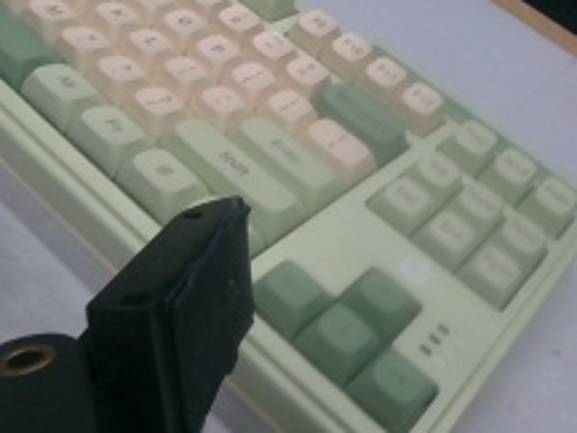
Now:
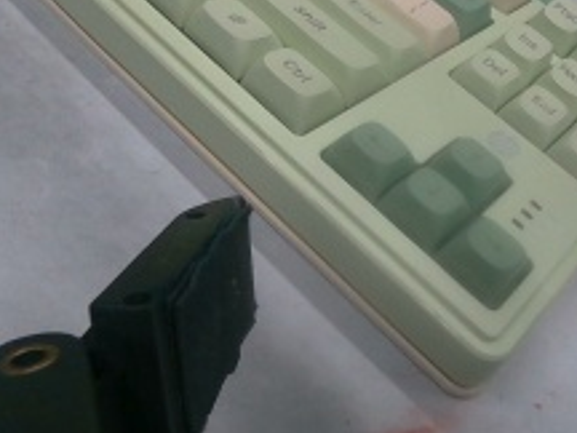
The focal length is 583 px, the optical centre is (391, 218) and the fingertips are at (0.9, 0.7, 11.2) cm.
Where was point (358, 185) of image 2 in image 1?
[275, 325]
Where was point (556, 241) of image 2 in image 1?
[462, 364]
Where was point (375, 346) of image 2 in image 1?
out of view
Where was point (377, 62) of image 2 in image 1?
[296, 201]
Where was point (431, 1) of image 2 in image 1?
[349, 135]
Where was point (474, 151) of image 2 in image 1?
[383, 284]
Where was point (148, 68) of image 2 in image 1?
[81, 217]
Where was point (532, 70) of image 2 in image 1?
[442, 196]
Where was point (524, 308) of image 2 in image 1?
out of view
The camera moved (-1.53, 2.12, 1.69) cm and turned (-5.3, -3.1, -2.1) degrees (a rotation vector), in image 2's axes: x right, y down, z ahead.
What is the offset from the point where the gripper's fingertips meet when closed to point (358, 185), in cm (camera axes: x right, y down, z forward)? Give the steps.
In image 1: (275, 325)
Lens distortion: small
Corrected for the turn = (275, 325) rotated by (5.3, 3.1, 2.1) degrees = (306, 266)
Shift in y = 266 - 185 = 81 px
Pixels from centre = 266 - 218 = 48 px
Depth = (focal length * move down - pixels from centre * move ahead) / shift = (583 * 2.12 - 48 * 1.69) / 81 = (1235.96 - 81.12) / 81 = 1154.84 / 81 = 14.3 cm
Right of the camera = (x - centre x) * depth / focal length = (358 - 391) * 14.3 / 583 = -0.8 cm
Down from the camera = (y - centre y) * depth / focal length = (185 - 218) * 14.3 / 583 = -0.8 cm
Offset = (right, down, depth) - fingertips = (-0.8, -0.8, 14.3) - (0.9, 0.7, 11.2) = (-1.7, -1.5, 3.1) cm
If I closed now, would that point be between the fingertips? no
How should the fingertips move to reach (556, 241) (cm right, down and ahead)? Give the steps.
In image 1: (462, 364)
Lens distortion: small
Corrected for the turn = (462, 364) rotated by (5.3, 3.1, 2.1) degrees = (488, 312)
Shift in y = 312 - 241 = 71 px
Pixels from centre = 312 - 218 = 94 px
Depth = (focal length * move down - pixels from centre * move ahead) / shift = (583 * 2.12 - 94 * 1.69) / 71 = (1235.96 - 158.86) / 71 = 1077.1 / 71 = 15.2 cm
Right of the camera = (x - centre x) * depth / focal length = (556 - 391) * 15.2 / 583 = 4.3 cm
Down from the camera = (y - centre y) * depth / focal length = (241 - 218) * 15.2 / 583 = 0.6 cm
Offset = (right, down, depth) - fingertips = (4.3, 0.6, 15.2) - (0.9, 0.7, 11.2) = (3.4, -0.1, 4.0) cm
If I closed now, would that point be between the fingertips? no
